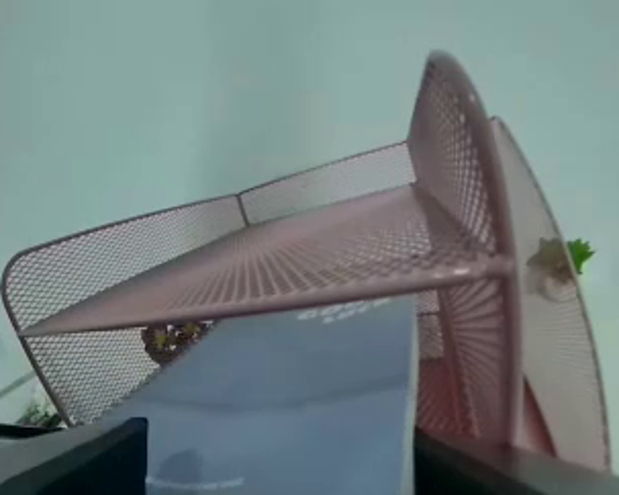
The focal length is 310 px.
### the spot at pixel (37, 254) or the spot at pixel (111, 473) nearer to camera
spot at pixel (111, 473)

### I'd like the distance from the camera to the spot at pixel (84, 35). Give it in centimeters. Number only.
60.5

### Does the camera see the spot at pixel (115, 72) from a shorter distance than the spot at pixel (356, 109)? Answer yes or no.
No

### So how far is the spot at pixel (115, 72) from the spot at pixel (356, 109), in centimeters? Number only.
56.5

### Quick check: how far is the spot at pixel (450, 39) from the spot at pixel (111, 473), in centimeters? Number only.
62.3

